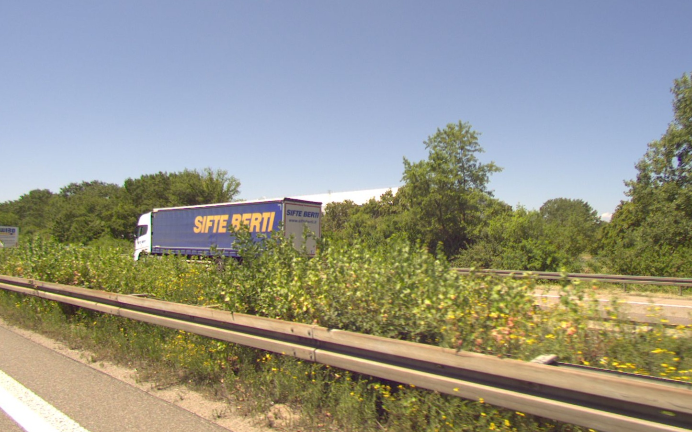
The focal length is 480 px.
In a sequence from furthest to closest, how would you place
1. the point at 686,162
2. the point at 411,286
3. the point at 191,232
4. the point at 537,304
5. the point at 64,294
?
the point at 191,232
the point at 686,162
the point at 64,294
the point at 411,286
the point at 537,304

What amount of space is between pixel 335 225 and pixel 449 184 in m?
9.18

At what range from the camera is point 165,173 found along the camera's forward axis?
261 feet

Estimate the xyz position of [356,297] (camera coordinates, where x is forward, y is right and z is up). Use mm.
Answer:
(15686, 364, -2620)

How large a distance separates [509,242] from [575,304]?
24.3 m

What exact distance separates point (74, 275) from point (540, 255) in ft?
70.3

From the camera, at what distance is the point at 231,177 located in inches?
3035

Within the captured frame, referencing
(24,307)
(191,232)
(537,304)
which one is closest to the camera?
(537,304)

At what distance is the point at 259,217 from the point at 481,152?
15.0 metres

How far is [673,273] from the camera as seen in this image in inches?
801

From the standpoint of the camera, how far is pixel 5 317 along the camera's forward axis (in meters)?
9.53

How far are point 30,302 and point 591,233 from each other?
24.8 metres

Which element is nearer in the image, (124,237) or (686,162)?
(686,162)

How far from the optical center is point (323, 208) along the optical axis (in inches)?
882

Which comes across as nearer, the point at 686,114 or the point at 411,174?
the point at 686,114

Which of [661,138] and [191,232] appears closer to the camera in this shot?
[661,138]

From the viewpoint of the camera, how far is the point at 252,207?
25139mm

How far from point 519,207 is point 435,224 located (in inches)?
190

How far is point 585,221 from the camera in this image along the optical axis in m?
26.0

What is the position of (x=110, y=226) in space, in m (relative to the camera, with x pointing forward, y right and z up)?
(68.56, -33.21, -1.39)

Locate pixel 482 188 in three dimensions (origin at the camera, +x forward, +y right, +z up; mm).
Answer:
(30833, 8846, 1736)

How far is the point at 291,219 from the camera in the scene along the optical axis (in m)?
22.8

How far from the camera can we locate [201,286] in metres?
7.62
